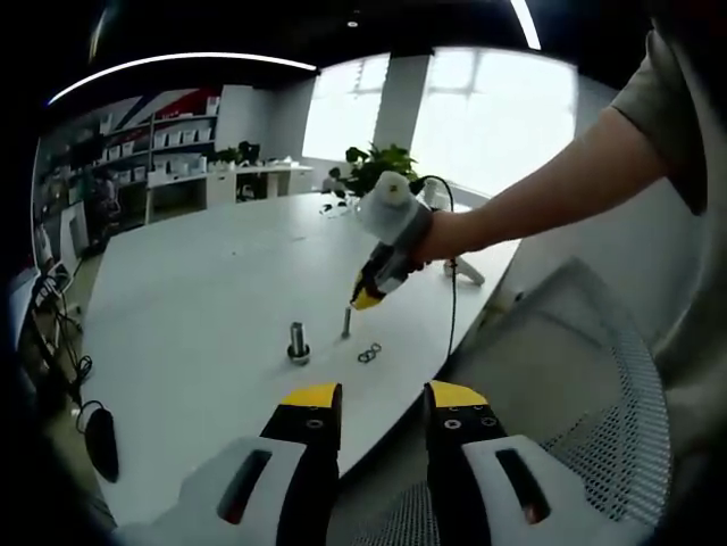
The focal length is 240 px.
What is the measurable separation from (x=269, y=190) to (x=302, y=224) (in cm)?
311.7

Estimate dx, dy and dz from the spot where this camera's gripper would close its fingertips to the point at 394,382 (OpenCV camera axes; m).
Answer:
(0.024, 0.107, 0.213)

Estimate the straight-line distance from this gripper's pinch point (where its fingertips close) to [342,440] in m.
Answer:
0.19

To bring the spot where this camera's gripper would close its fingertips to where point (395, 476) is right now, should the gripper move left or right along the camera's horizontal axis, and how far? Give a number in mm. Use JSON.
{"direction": "right", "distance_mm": 20}

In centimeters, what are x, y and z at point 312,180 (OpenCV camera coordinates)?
(-108.7, -156.2, 353.4)

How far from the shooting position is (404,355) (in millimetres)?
392

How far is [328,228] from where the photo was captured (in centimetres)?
88.5

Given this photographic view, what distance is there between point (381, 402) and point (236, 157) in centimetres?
363.8

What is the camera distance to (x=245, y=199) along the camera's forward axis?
3.51 metres

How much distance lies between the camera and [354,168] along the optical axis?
1051 millimetres

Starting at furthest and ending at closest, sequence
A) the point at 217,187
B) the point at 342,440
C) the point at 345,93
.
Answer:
1. the point at 345,93
2. the point at 217,187
3. the point at 342,440

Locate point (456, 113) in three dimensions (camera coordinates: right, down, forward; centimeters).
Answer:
(87.9, -192.1, 223.6)

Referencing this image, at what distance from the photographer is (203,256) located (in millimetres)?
552

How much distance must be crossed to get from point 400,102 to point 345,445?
11.221 feet

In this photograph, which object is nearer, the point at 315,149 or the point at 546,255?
the point at 546,255

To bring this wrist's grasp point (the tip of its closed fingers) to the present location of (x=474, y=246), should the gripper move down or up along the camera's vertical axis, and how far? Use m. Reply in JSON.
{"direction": "up", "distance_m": 0.087}

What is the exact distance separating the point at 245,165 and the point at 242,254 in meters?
3.44

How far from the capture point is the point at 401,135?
2722 millimetres

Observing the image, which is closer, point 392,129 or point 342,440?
point 342,440

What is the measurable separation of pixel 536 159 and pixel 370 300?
259.3 cm

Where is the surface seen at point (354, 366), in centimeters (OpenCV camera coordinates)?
(-4.0, 13.7, 35.3)

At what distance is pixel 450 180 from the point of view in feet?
8.52

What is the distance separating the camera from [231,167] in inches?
104.59

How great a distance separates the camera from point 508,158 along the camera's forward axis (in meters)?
2.10

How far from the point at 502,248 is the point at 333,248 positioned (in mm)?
844

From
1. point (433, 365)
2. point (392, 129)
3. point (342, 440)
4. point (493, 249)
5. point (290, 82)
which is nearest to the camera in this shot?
point (342, 440)

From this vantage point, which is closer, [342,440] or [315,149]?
[342,440]
